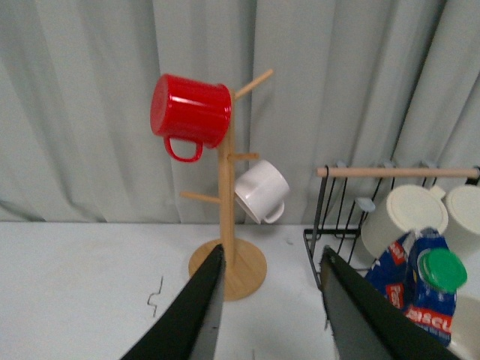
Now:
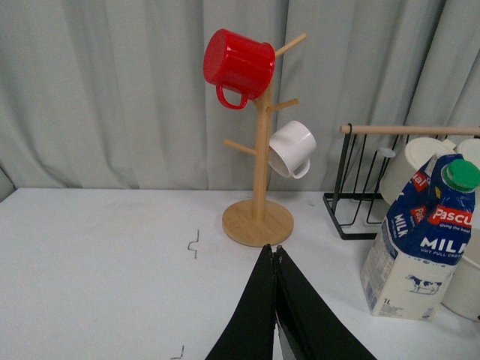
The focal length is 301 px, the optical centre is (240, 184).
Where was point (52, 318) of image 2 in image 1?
out of view
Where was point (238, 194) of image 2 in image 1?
[211, 229]
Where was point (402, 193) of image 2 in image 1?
[378, 261]
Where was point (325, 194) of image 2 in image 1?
[305, 231]
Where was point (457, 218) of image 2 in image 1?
[435, 321]
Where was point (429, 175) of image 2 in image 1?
[406, 253]
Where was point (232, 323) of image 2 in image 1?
on the gripper
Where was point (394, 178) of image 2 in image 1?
[375, 228]
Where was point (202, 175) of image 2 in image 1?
[172, 210]
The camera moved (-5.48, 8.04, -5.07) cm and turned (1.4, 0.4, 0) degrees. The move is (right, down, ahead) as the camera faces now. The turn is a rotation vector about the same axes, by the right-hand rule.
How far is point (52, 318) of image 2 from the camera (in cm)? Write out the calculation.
Match in image 1: out of view, so can't triangulate
Estimated depth ≈ 36.8 cm
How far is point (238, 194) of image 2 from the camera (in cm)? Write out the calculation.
Match in image 1: (211, 229)
Lens distortion: small
With the camera's turn undone = (211, 229) rotated by (-1.4, -0.4, 0) degrees = (209, 237)
Parallax in y = 237 - 194 = 43 px
Pixels from centre = 237 - 184 = 53 px
Depth = (focal length · move down - pixels from centre · move ahead) / parallax = (301 · 8.04 - 53 · (-5.07)) / 43 = (2420.04 - (-268.71)) / 43 = 2688.75 / 43 = 62.5 cm
